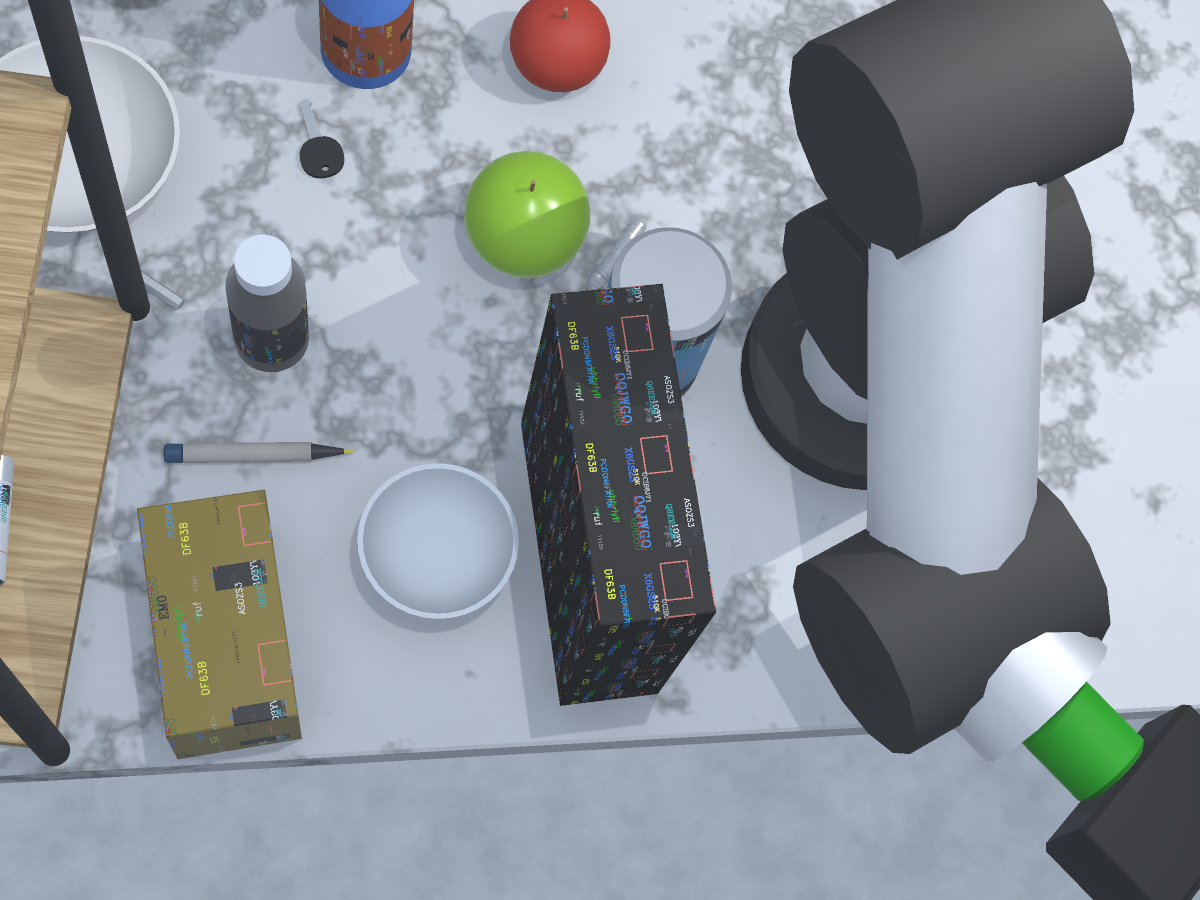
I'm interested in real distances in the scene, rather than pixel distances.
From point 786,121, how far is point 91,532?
0.493 meters

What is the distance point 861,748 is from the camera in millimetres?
2114

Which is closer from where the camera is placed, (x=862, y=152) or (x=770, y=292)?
(x=862, y=152)

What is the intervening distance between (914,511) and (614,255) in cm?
31.2

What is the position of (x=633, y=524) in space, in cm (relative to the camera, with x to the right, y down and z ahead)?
(1.6, 3.6, 97.1)

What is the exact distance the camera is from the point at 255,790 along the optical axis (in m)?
2.032

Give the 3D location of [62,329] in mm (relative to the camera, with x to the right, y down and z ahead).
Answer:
(-308, -69, 1169)

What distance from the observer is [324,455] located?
3.829 feet

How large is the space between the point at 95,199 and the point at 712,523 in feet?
1.299

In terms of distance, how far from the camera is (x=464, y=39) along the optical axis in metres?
1.267

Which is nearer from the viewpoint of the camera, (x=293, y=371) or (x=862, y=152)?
(x=862, y=152)

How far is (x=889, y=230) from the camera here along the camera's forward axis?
3.113 feet

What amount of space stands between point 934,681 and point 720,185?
15.64 inches

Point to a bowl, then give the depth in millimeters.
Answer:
[438, 541], 1163 millimeters

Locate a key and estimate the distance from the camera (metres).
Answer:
(319, 148), 1.231 metres

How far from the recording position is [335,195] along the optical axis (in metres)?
1.225

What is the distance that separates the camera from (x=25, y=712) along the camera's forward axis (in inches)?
38.27

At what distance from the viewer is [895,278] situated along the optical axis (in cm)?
96.0

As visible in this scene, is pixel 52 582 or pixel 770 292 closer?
pixel 52 582
